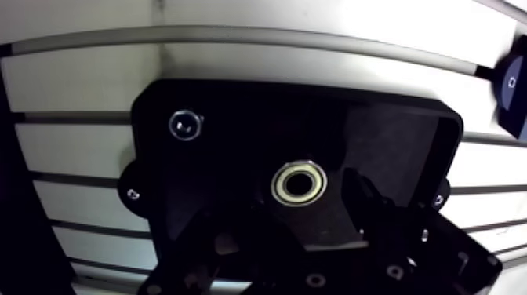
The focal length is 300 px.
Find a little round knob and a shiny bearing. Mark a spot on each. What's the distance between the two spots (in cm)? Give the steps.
Little round knob: pixel (185, 124), depth ≈ 15.8 cm
Shiny bearing: pixel (299, 183), depth ≈ 18.1 cm
Gap in the image plane ≈ 7.3 cm
Depth gap = 18.1 − 15.8 = 2.3 cm
Distance = √(gap in the image plane² + depth gap²) = √(7.3² + 2.3²) = 7.7 cm
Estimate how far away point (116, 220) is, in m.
0.212
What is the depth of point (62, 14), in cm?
13.5
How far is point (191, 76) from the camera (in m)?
0.160
